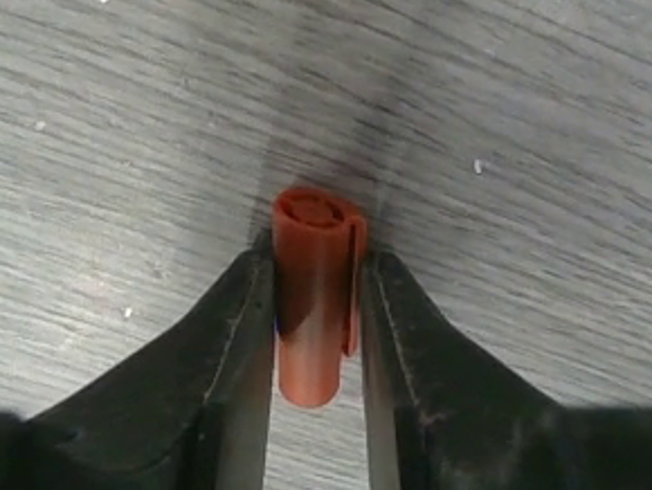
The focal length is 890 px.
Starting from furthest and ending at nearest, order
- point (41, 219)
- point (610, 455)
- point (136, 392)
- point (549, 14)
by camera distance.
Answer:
1. point (41, 219)
2. point (549, 14)
3. point (136, 392)
4. point (610, 455)

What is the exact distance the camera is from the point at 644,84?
4.97 inches

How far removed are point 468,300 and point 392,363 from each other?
0.06 metres

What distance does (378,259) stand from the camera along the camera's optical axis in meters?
0.14

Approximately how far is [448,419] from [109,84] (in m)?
0.08

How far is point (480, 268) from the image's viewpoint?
0.490 ft

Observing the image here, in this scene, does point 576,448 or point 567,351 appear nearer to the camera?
point 576,448

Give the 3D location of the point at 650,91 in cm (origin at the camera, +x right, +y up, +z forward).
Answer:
(4.7, 2.2, 12.7)

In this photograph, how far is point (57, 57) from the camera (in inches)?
5.03

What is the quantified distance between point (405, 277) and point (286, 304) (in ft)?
0.09

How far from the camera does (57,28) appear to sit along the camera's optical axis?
0.409 feet

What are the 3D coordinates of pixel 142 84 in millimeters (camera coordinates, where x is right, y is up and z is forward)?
(-27, 24, 130)

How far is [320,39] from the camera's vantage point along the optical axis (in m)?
0.12

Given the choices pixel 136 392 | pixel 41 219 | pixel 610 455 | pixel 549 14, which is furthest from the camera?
pixel 41 219

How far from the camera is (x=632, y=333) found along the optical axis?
0.16 metres

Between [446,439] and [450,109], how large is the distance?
2.70 inches

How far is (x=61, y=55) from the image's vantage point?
0.13 m

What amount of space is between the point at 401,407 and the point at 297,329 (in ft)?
0.21

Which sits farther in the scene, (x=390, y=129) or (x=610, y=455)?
(x=390, y=129)

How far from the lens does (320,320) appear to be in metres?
0.15

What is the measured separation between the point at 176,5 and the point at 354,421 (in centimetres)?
9.0

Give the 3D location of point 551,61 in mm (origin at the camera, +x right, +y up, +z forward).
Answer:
(32, 26, 125)
